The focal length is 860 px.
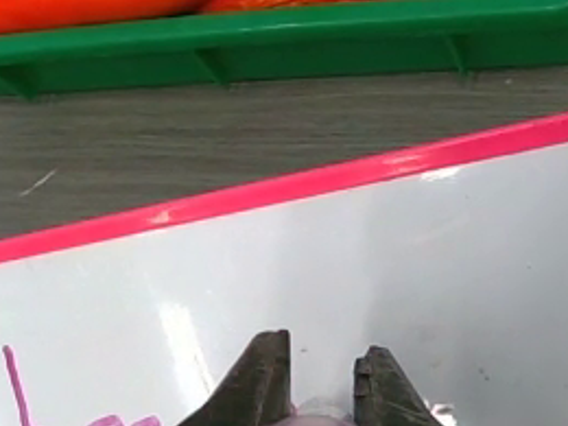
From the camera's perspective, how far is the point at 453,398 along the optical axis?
176 millimetres

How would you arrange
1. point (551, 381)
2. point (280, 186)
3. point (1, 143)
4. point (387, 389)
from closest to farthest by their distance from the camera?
point (387, 389) < point (551, 381) < point (280, 186) < point (1, 143)

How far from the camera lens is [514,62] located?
371mm

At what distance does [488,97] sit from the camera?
1.246 feet

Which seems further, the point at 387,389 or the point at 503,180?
the point at 503,180

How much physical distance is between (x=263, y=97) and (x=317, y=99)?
0.030 meters

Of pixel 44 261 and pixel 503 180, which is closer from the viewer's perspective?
pixel 503 180

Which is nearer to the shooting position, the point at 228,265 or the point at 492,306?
the point at 492,306

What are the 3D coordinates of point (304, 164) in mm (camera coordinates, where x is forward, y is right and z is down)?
(407, 10, -22)

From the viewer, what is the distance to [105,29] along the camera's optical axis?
403 millimetres

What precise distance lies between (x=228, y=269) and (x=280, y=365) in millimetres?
62

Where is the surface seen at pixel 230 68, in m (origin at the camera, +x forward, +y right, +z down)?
(0.422, -0.025, -0.070)

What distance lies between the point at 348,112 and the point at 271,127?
4.0cm

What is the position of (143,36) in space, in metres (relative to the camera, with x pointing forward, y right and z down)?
(0.392, -0.062, -0.079)

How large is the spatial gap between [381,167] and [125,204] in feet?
0.928

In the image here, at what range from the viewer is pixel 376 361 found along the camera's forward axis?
13.2cm

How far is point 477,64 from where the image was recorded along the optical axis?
377 mm

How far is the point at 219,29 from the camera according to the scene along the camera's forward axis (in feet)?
1.231

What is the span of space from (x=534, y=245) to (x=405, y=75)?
0.805ft

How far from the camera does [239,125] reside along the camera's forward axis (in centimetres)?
43.2

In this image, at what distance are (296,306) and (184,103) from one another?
282 millimetres

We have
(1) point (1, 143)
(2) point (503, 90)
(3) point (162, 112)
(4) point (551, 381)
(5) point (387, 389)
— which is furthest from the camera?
(1) point (1, 143)

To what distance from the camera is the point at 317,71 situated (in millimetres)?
411
